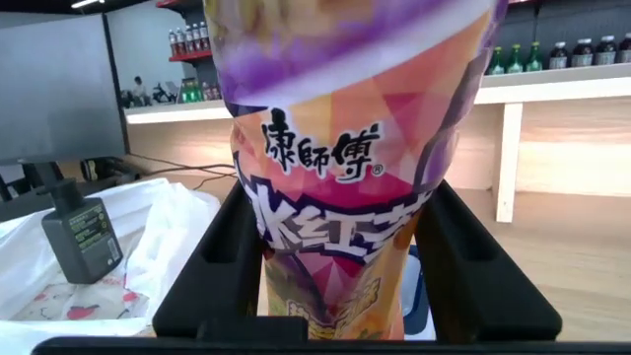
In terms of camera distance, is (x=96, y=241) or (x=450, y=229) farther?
(x=96, y=241)

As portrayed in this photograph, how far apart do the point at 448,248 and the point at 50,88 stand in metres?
0.86

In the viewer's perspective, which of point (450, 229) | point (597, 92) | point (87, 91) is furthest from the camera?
point (87, 91)

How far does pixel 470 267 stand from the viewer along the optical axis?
7.8 centimetres

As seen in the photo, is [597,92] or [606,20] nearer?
[597,92]

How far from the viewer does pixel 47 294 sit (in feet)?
1.32

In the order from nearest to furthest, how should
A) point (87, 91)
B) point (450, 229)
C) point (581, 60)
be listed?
point (450, 229)
point (87, 91)
point (581, 60)

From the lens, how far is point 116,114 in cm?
64.0

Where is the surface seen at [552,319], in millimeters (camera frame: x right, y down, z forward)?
(48, 29, 65)

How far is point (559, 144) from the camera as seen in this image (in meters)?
0.46

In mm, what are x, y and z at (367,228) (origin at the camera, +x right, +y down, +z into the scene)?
(13, 13, 81)

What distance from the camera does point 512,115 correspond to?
38.3 centimetres

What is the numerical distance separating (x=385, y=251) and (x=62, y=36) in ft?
2.65

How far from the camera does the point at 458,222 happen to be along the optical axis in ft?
0.30

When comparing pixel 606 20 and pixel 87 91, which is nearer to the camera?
pixel 87 91

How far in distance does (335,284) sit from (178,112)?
1.929 ft

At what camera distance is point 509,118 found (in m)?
0.39

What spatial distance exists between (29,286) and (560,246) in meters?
0.68

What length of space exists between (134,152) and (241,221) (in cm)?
81.1

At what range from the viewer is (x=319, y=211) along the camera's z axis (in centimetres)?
7.7

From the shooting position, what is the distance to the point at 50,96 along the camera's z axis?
67.8 centimetres

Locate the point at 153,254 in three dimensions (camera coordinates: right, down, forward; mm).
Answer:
(-204, 97, 401)

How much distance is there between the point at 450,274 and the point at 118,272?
0.47m
